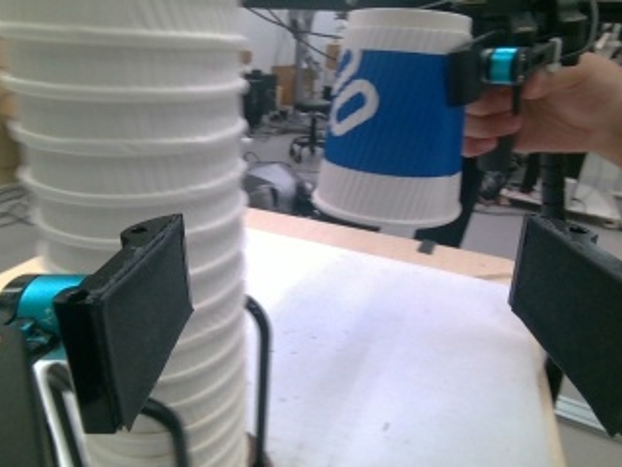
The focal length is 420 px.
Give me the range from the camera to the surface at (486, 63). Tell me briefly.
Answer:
Approximately 17.9 cm.
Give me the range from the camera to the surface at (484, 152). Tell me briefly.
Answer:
Approximately 28.3 cm.
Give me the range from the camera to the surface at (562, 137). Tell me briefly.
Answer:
Approximately 28.4 cm.
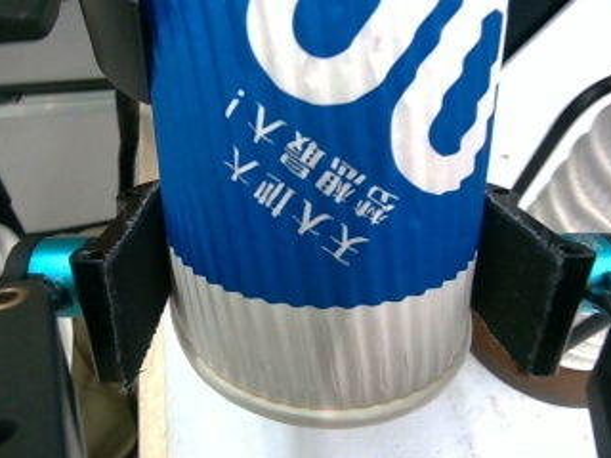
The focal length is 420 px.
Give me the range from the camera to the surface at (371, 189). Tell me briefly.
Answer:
Approximately 7.2 cm.
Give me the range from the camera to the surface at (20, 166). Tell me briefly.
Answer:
Approximately 112.4 cm.
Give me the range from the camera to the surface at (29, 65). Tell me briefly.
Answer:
Approximately 140.1 cm.
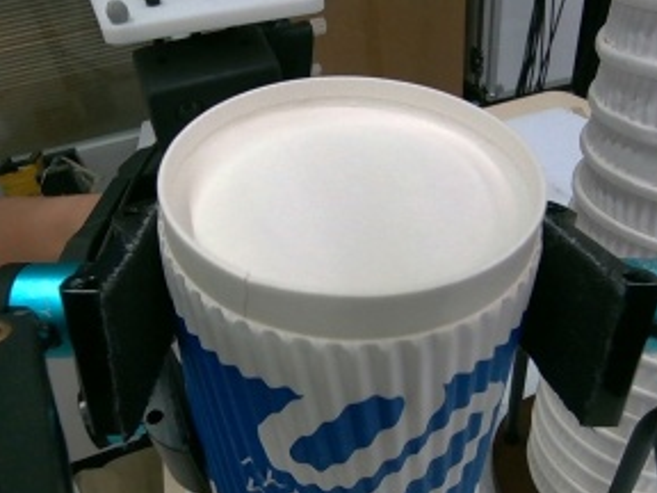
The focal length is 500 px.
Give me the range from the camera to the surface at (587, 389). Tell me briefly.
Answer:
Approximately 8.3 cm.
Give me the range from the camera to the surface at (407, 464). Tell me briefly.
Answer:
Approximately 8.1 cm.
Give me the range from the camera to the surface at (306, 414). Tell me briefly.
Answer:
Approximately 7.3 cm.
